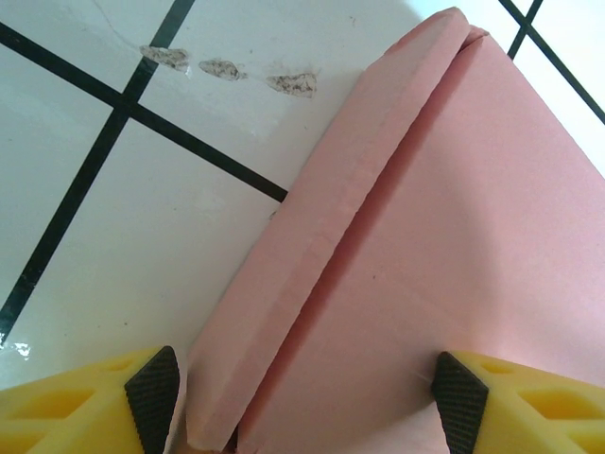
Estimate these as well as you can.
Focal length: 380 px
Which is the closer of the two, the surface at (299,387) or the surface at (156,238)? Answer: That's the surface at (299,387).
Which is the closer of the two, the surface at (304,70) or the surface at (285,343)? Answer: That's the surface at (285,343).
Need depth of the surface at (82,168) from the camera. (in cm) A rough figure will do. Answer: It's roughly 9 centimetres from the lens.
